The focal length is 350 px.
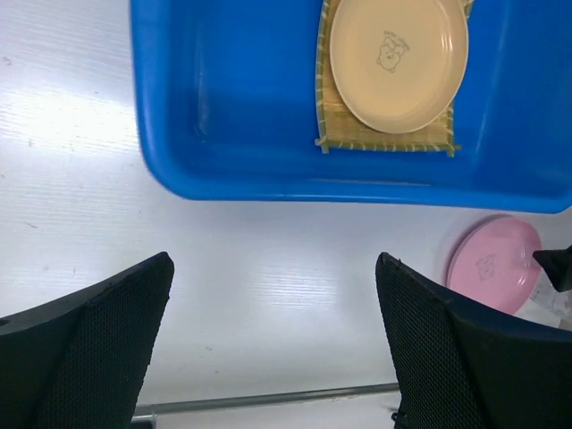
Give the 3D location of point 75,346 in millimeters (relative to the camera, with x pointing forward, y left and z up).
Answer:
(81, 49, -30)

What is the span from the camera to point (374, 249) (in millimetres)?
530

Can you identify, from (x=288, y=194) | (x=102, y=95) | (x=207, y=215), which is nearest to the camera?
(x=288, y=194)

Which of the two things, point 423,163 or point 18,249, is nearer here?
point 18,249

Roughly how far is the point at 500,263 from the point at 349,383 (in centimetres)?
34.0

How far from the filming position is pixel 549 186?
1.451 ft

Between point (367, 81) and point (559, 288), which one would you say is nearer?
point (367, 81)

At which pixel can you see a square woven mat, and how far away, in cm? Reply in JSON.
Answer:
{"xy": [393, 143], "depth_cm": 48.2}

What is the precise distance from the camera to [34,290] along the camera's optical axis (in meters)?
0.401

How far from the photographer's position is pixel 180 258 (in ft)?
1.458

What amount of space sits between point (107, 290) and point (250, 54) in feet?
1.235

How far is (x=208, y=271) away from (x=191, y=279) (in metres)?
0.024

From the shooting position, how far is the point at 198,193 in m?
0.290

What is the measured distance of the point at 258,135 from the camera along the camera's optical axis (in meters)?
0.432

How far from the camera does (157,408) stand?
481mm

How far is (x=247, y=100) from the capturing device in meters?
0.420

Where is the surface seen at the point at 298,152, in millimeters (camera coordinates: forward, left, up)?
(448, -16, 83)

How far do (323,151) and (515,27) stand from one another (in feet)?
1.122
